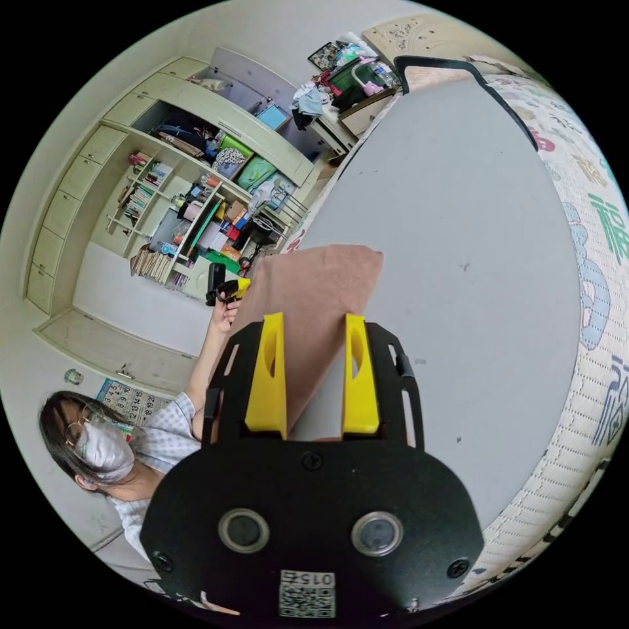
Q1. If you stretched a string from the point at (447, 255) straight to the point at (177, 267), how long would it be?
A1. 2.28 m

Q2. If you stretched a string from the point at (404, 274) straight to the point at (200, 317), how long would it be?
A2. 2.90 m

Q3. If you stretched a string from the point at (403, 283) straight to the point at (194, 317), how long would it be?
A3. 2.90 m

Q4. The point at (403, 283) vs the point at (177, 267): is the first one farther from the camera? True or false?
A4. false

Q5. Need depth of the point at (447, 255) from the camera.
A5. 0.17 m

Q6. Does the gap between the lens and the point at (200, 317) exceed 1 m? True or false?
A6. true

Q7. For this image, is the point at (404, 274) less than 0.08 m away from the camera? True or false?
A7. false

